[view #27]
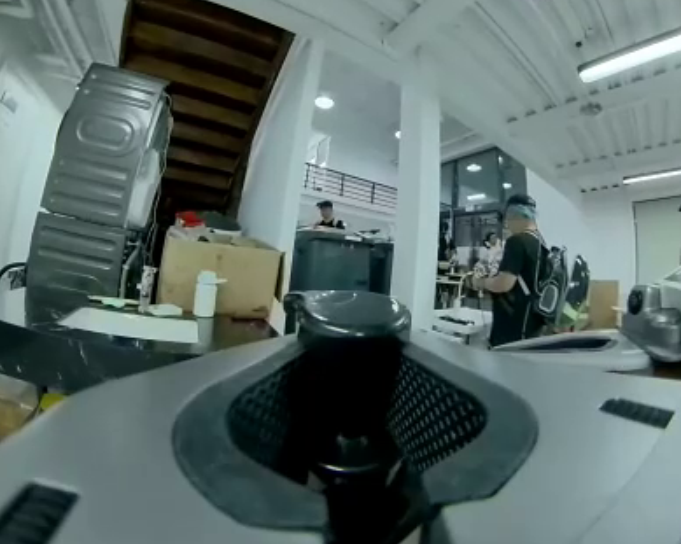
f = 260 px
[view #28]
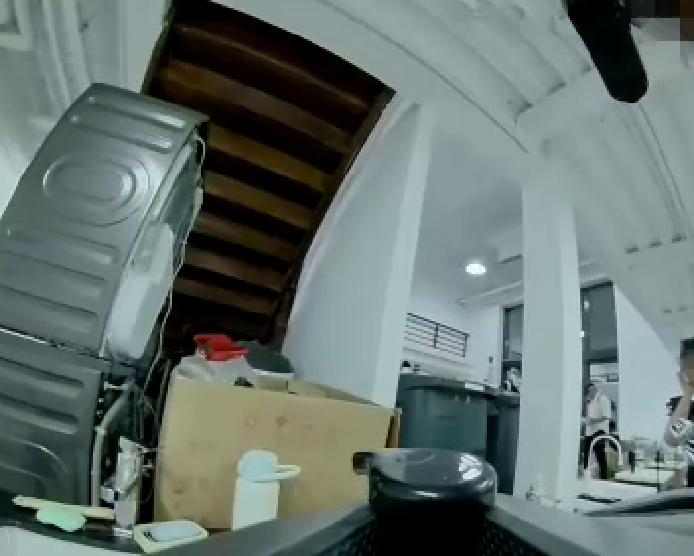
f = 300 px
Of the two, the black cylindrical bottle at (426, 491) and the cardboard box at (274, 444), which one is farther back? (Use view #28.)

cardboard box

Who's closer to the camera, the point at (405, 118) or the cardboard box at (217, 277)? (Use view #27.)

cardboard box at (217, 277)

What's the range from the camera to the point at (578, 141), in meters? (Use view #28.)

1.59

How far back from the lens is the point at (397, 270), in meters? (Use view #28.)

1.14

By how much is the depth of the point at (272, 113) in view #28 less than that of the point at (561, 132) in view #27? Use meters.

0.78

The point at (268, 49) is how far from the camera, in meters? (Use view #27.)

1.57

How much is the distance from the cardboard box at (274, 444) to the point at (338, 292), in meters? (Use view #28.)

1.10

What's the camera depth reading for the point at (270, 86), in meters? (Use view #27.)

1.89

